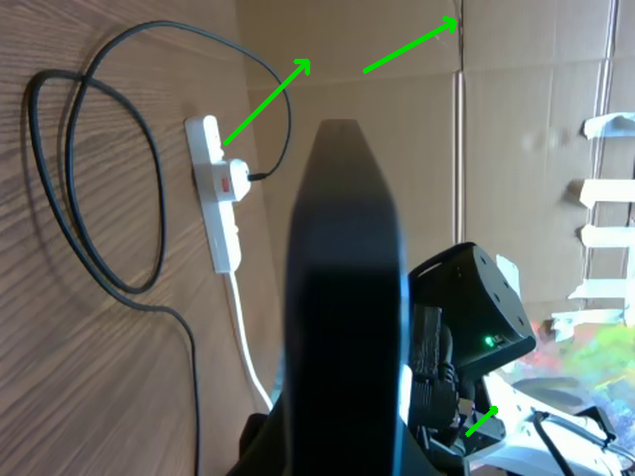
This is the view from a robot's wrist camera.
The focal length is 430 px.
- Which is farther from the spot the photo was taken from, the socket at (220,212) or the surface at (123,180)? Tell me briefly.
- I think the socket at (220,212).
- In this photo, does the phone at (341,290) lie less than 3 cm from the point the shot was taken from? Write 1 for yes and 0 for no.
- 0
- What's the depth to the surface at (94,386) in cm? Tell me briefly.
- 31.0 cm, roughly.
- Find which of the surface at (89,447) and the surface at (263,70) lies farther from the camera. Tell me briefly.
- The surface at (263,70), I'd say.
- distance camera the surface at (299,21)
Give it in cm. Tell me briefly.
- Its depth is about 85.2 cm.
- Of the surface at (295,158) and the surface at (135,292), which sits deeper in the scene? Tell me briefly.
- The farther one is the surface at (295,158).
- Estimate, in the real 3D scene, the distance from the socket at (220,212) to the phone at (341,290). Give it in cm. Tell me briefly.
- Close to 52.7 cm.
